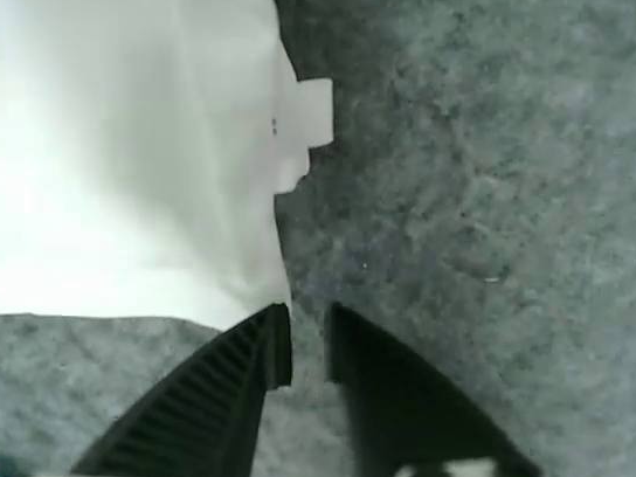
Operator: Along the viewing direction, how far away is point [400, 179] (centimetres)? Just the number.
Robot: 14
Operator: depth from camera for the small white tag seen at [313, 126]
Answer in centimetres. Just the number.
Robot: 13
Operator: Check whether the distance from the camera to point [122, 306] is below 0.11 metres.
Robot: no
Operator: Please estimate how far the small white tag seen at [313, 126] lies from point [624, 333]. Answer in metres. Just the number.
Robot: 0.12
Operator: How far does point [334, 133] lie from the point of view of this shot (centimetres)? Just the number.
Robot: 13
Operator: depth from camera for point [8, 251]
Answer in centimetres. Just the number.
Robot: 13
